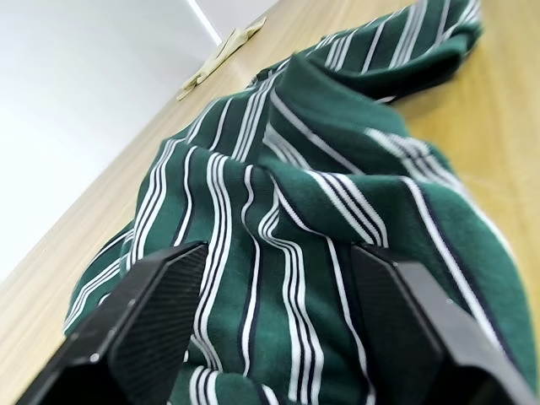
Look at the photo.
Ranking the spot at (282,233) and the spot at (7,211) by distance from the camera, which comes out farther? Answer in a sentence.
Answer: The spot at (7,211) is deeper.
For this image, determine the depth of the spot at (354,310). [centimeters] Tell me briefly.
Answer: About 8.9 cm.
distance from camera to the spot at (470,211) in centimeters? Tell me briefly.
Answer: Somewhere near 7.9 cm.
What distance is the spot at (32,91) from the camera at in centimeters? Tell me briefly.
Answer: 52.6 cm.
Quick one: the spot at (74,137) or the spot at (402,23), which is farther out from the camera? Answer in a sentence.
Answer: The spot at (74,137) is farther.
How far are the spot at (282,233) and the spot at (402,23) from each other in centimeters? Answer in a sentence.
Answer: It's about 16.2 cm.
